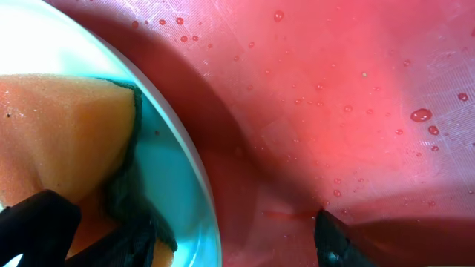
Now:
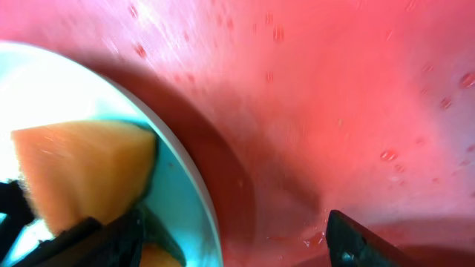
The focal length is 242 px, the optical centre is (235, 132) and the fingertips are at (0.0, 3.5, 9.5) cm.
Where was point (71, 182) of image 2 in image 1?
[26, 146]
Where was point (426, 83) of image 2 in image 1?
out of view
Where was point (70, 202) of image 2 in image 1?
[28, 174]
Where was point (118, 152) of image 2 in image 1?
[81, 109]
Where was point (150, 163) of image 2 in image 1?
[128, 127]
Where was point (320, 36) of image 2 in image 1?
out of view
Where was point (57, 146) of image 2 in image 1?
[5, 101]
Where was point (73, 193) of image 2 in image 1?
[30, 162]
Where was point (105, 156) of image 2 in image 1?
[64, 113]
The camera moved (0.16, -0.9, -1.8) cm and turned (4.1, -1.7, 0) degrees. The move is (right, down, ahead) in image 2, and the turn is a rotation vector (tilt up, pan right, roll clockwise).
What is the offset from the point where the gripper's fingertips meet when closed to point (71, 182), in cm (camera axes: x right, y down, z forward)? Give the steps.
In image 1: (26, 146)
Lens distortion: small
With the camera's turn undone = (26, 146) rotated by (-4.1, 1.7, 0) degrees = (37, 163)
Disparity in x = 37 - 71 = -34 px
Pixels from centre = 37 - 235 = -198 px
Depth = (focal length * move right - pixels from centre * move ahead) / disparity = (242 * 0.16 - (-198) * (-1.8)) / (-34) = (38.72 - 356.4) / (-34) = -317.68 / (-34) = 9.3 cm
Right of the camera = (x - centre x) * depth / focal length = (71 - 235) * 9.3 / 242 = -6.3 cm
Down from the camera = (y - centre y) * depth / focal length = (182 - 132) * 9.3 / 242 = 1.9 cm
Offset = (right, down, depth) - fingertips = (-6.3, 1.9, 9.3) - (0.0, 3.5, 9.5) = (-6.3, -1.6, -0.2) cm
Between the fingers? no
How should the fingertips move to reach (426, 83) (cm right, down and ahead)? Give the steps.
In image 1: out of view, so can't triangulate
Depth: about 8.0 cm
Right of the camera = (x - centre x) * depth / focal length = (426 - 235) * 8.0 / 242 = 6.3 cm
Down from the camera = (y - centre y) * depth / focal length = (83 - 132) * 8.0 / 242 = -1.6 cm
Offset = (right, down, depth) - fingertips = (6.3, -1.6, 8.0) - (0.0, 3.5, 9.5) = (6.3, -5.1, -1.5) cm
Between the fingers? no
